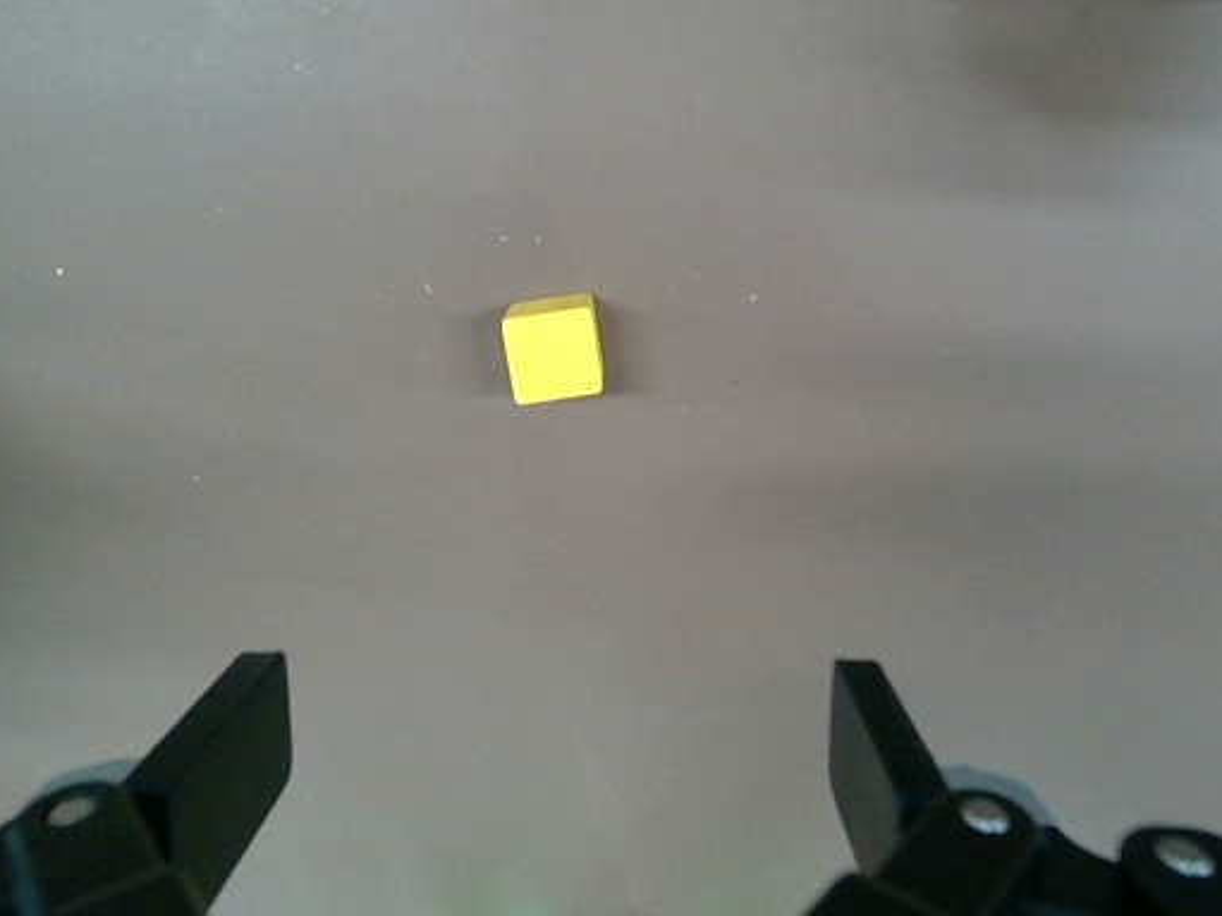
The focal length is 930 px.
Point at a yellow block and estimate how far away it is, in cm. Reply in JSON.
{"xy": [553, 343], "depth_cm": 50.7}
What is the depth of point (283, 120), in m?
0.529
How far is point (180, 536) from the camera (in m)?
0.589
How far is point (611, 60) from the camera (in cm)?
52.1
